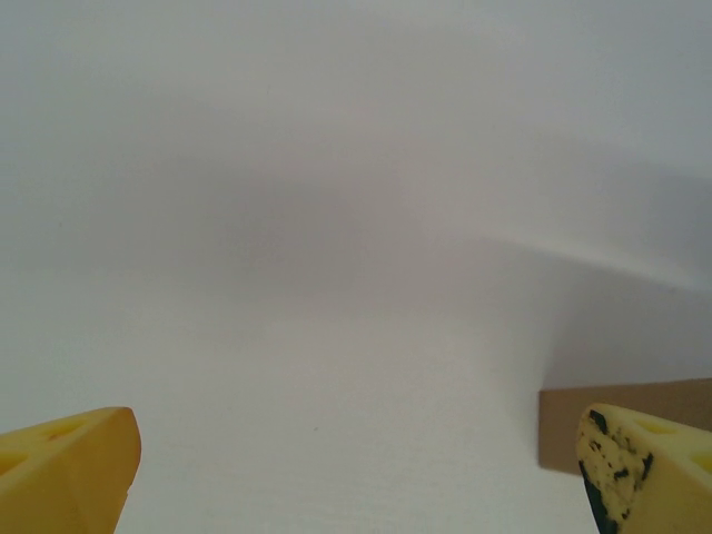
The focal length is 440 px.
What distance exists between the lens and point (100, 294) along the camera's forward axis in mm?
202

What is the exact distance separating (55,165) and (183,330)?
10.5 centimetres

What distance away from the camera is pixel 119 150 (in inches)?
8.76

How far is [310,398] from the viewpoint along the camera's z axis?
21.1 cm

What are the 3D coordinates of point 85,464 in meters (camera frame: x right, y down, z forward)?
(-0.048, 0.035, 0.077)

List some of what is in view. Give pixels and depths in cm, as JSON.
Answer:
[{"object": "box", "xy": [561, 428], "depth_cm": 23.6}]

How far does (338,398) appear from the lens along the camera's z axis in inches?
8.44

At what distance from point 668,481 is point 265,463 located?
169 millimetres

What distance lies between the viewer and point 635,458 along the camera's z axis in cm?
7.5

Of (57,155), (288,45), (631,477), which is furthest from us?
(288,45)

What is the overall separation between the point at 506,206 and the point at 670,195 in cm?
13.2

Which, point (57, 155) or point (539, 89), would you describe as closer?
point (57, 155)

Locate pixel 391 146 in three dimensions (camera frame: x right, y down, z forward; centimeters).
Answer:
(2.3, -7.2, 26.0)

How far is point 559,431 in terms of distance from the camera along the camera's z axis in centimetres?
23.6

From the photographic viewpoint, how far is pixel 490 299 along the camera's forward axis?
0.812 ft

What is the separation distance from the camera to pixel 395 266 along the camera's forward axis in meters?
0.240

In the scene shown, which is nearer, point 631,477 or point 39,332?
point 631,477
